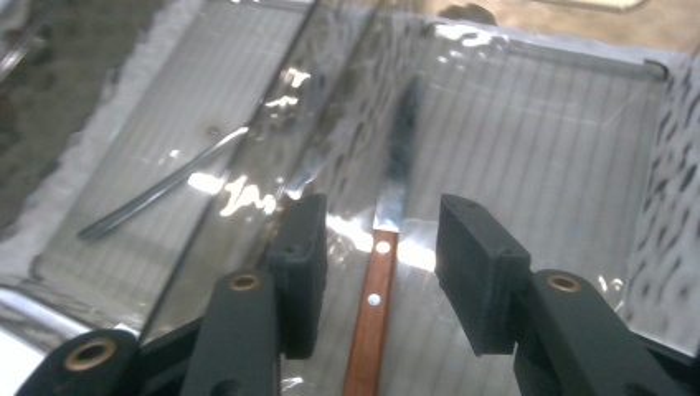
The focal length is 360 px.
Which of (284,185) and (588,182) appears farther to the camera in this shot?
(588,182)

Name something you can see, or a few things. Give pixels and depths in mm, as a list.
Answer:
- wooden-handled knife [373, 311]: 184 mm

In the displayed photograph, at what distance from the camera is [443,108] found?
0.748 ft

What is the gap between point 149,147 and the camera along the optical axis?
9.84 inches

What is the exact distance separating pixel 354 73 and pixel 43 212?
23.6 cm

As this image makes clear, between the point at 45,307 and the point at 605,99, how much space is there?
36.1cm

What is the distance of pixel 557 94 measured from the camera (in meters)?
0.219

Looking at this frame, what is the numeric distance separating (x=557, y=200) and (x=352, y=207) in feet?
0.371

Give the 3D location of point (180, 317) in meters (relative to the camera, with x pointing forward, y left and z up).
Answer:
(0.137, 0.065, -0.046)

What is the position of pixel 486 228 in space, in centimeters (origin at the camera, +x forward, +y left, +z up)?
(8.1, -3.1, -0.7)

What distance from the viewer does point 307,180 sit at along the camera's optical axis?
152 millimetres

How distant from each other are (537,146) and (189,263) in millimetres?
194

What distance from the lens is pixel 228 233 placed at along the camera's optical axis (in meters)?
0.139

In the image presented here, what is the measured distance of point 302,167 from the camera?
14.3cm

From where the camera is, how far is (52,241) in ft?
0.766

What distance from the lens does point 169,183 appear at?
0.236 meters

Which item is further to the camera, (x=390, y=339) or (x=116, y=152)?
(x=116, y=152)

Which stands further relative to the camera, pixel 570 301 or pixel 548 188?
pixel 548 188
